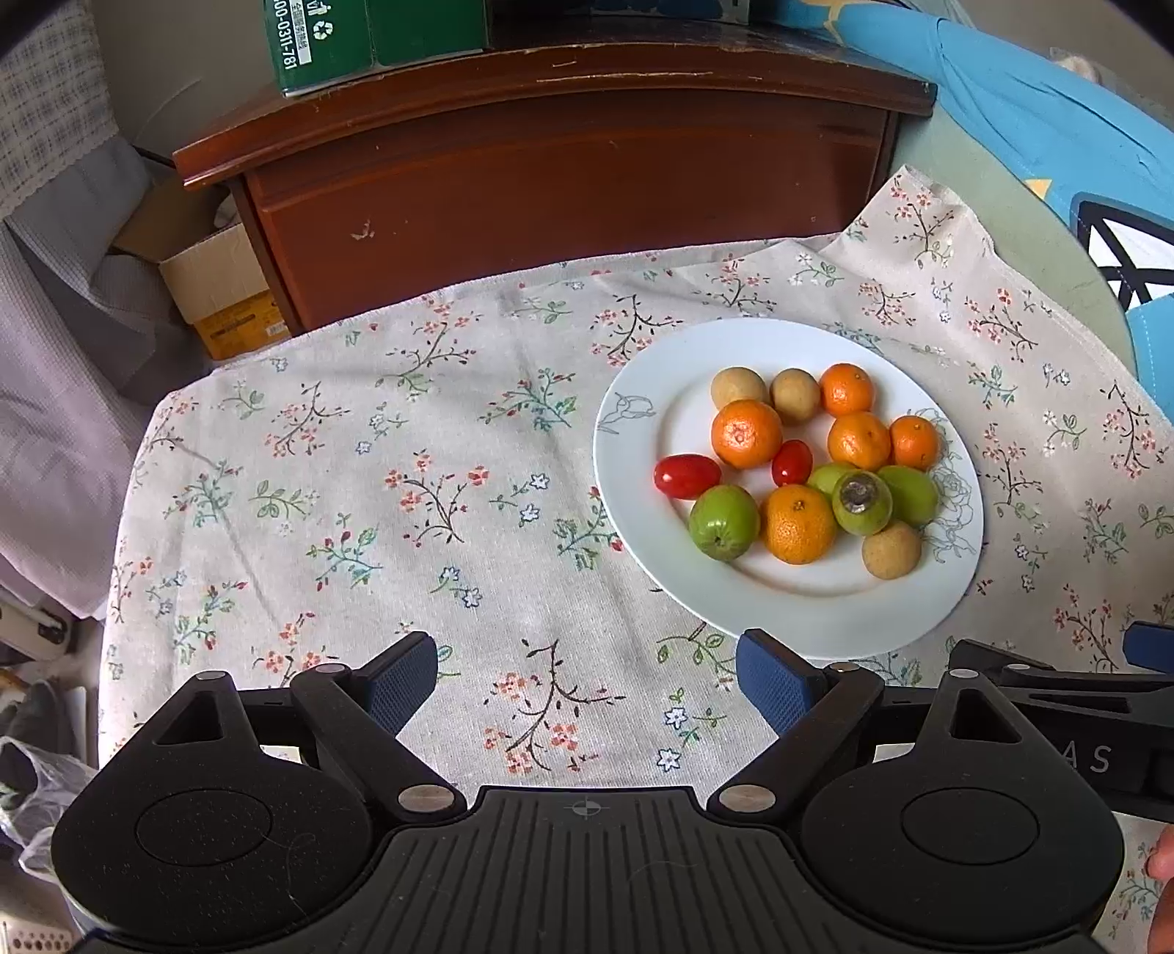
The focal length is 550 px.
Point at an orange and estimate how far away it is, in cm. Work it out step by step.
Location: (748, 428)
Endpoints: (746, 399), (746, 468)
Apparent size = 468 - 399 = 69 px
Physical size ≈ 3.2 cm
Distance from the camera = focal length · physical size / apparent size = 550 · 3.2 / 69 = 25.5 cm
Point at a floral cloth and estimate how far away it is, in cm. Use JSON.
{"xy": [385, 475], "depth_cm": 27.0}
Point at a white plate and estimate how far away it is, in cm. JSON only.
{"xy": [825, 607], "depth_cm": 20.8}
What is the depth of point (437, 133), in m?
0.244
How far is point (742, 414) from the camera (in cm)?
24.0
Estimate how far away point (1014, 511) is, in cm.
23.8
